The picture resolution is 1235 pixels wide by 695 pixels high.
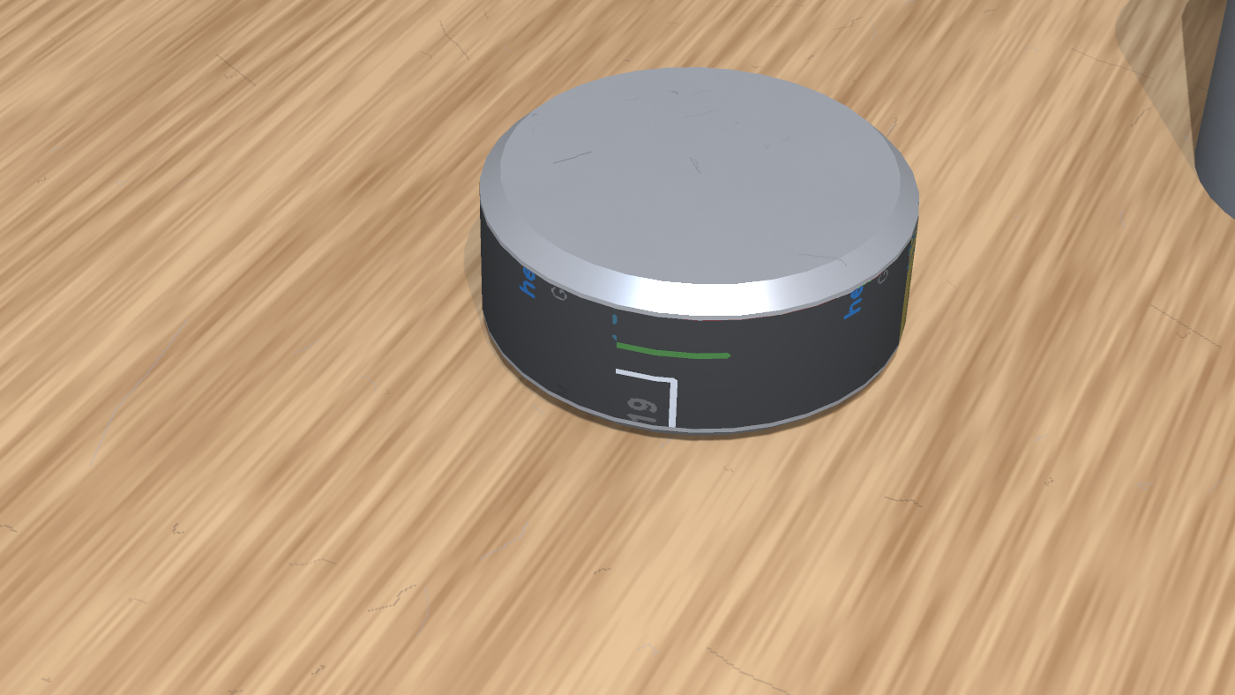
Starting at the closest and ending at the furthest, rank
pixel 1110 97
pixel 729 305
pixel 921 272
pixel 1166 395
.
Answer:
pixel 729 305
pixel 1166 395
pixel 921 272
pixel 1110 97

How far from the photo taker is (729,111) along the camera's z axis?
431 mm

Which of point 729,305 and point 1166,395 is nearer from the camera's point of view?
point 729,305

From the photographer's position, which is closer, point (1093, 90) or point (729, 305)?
point (729, 305)

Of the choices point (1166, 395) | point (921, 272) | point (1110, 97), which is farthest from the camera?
point (1110, 97)

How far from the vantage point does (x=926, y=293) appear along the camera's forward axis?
44.3 centimetres

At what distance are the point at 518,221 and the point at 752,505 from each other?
68mm

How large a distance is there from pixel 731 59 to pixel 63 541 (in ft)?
0.70

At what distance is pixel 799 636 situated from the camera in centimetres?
36.4

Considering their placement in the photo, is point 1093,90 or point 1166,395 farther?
point 1093,90

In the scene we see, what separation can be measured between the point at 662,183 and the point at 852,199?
0.118ft

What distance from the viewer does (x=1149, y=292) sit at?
0.45 metres

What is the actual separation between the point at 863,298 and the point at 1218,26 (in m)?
0.19

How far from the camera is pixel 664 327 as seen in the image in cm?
38.6

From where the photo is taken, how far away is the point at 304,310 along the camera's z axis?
43.4 cm

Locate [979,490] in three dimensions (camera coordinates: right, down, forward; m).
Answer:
(0.066, 0.026, 0.394)

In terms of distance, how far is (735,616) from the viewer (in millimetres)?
367

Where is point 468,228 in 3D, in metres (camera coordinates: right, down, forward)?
(-0.032, -0.025, 0.459)

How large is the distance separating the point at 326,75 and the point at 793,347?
0.17 meters

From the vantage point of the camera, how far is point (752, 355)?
39.0cm

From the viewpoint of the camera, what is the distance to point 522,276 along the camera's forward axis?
0.40m

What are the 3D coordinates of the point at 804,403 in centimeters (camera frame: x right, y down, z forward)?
(3.5, 1.0, 40.1)
